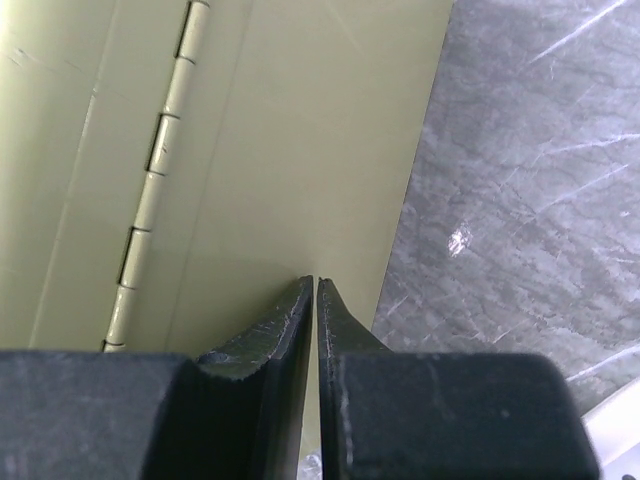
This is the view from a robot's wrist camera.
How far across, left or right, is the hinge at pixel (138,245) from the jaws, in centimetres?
3.6 centimetres to the left
